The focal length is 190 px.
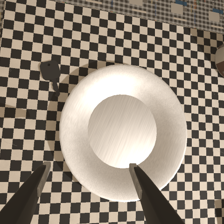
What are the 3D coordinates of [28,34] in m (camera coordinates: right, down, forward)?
(-0.125, -0.115, 0.264)

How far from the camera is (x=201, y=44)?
0.369 meters

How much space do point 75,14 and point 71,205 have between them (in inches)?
11.45

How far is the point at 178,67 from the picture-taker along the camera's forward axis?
346 mm

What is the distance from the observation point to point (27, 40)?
0.263 meters

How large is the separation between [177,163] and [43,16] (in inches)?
12.08

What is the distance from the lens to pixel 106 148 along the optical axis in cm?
28.2

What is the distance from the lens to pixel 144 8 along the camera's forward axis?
4.369 feet

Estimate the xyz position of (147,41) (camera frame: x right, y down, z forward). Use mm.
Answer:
(59, -121, 331)

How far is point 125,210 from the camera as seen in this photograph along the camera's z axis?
0.938 feet

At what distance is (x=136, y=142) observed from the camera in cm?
30.0

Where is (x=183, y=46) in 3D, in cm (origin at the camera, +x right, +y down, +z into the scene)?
(12.7, -11.8, 35.5)

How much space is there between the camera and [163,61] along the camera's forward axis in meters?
0.337

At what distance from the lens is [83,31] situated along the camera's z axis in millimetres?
294
